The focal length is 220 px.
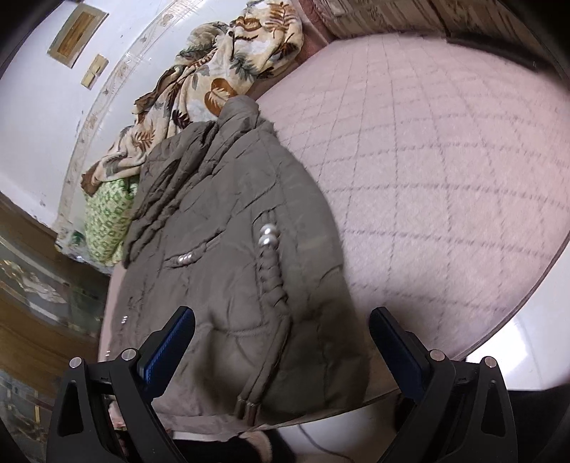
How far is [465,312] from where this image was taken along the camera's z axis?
0.246 ft

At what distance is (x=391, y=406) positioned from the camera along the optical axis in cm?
7.6

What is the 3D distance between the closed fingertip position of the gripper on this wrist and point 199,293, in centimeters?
7.5

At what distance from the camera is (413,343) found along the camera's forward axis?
7.0cm

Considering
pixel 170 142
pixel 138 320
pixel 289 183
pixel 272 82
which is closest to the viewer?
pixel 289 183

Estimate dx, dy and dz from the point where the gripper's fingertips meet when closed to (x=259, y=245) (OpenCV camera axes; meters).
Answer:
(-0.014, -0.037, 0.001)

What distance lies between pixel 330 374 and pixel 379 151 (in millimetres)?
155

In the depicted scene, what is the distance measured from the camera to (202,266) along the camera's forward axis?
0.180 m

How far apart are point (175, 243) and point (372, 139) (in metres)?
0.257

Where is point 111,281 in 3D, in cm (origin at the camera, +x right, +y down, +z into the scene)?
(-83.0, 17.4, 82.8)

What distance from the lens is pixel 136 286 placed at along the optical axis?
0.322 metres

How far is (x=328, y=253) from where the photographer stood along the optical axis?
0.105 m

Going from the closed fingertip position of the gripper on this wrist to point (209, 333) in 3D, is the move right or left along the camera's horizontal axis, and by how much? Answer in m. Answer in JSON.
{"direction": "left", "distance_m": 0.049}

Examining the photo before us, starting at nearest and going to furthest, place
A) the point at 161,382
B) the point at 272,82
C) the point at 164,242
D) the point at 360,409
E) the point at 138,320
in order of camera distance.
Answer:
1. the point at 161,382
2. the point at 360,409
3. the point at 138,320
4. the point at 164,242
5. the point at 272,82

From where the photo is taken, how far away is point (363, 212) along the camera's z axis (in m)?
0.139

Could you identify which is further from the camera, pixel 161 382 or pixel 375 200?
pixel 375 200

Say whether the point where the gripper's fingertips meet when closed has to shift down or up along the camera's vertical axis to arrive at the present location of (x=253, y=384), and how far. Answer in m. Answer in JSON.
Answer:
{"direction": "down", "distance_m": 0.034}

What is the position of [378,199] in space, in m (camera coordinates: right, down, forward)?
(0.065, -0.031, 0.134)

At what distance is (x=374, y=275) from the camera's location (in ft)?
0.388

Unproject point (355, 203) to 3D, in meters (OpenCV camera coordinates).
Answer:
(0.052, -0.030, 0.146)

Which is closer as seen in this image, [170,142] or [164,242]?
[164,242]

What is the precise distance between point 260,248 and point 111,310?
2.739ft

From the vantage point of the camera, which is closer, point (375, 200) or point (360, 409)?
point (360, 409)

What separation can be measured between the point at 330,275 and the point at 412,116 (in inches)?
6.11

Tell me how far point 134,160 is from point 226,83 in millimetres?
405

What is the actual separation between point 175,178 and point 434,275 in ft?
1.281

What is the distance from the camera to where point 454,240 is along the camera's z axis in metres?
0.093
